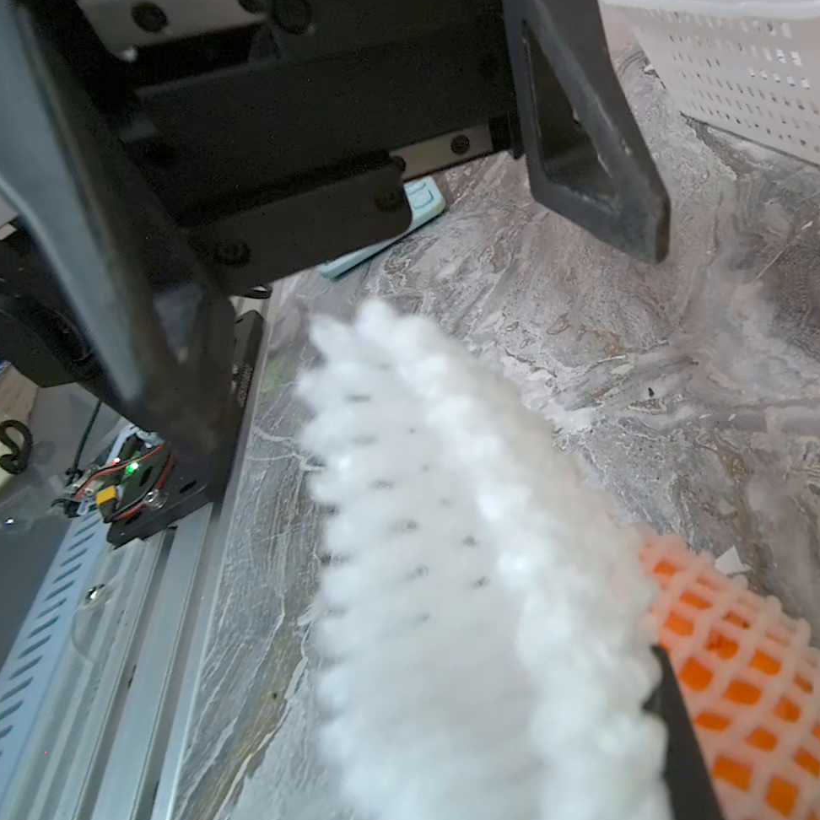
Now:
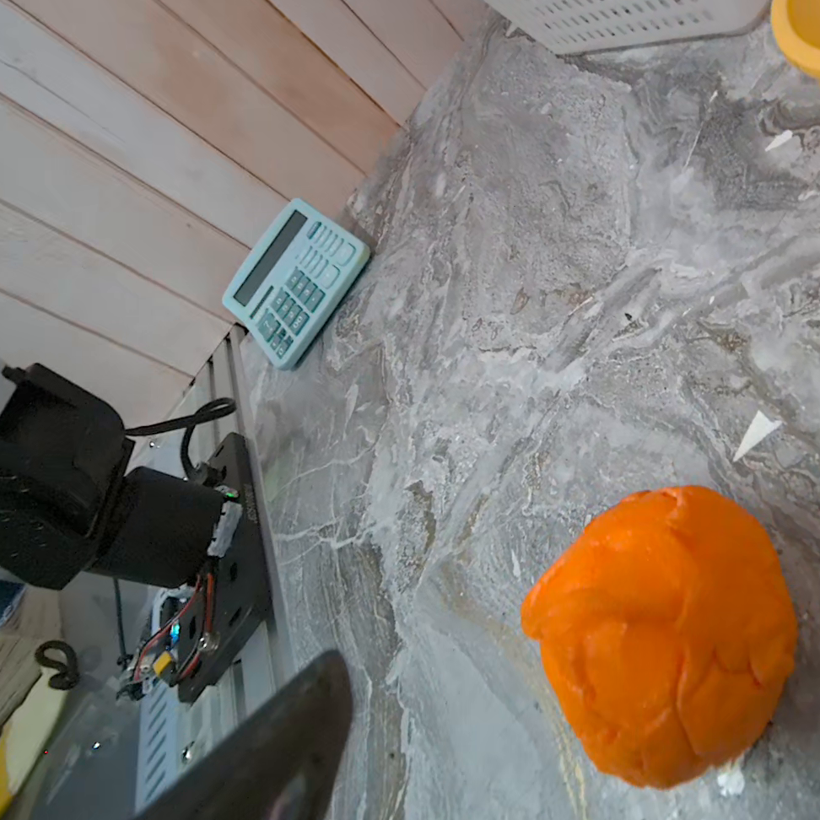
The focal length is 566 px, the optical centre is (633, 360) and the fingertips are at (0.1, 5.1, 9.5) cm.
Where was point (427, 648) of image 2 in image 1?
[346, 608]
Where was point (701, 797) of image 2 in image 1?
out of view
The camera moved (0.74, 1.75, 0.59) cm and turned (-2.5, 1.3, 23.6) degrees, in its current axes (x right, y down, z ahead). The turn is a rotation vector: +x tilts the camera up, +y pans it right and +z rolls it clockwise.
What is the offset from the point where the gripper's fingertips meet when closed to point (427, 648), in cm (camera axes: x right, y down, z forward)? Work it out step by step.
Same point in image 1: (346, 608)
Lens distortion: small, but non-square pixels can throw off triangulation
Depth ≈ 24.2 cm
Right of the camera ≈ -8.8 cm
Down from the camera ≈ 11.5 cm
Offset = (right, down, depth) − fingertips = (-8.8, 11.5, 24.2) − (0.1, 5.1, 9.5) = (-8.9, 6.4, 14.7) cm
Between the fingers? no
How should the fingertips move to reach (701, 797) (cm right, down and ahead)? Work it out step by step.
Same point in image 1: out of view, so can't triangulate
Depth ≈ 15.6 cm
Right of the camera ≈ 1.9 cm
Down from the camera ≈ 11.3 cm
Offset = (right, down, depth) − fingertips = (1.9, 11.3, 15.6) − (0.1, 5.1, 9.5) = (1.8, 6.2, 6.1) cm
Between the fingers? no
